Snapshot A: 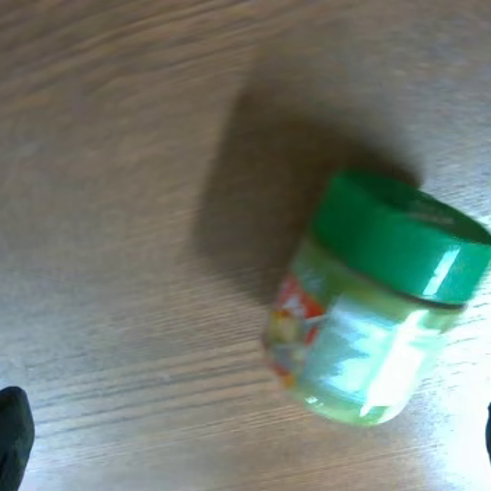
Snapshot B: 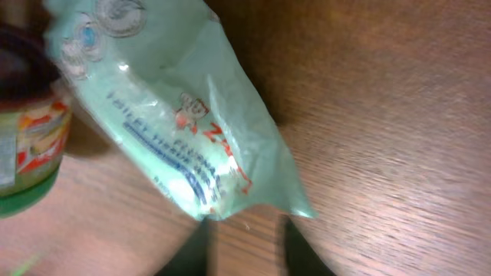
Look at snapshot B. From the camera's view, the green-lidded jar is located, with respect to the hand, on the left.
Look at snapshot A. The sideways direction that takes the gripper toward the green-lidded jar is right.
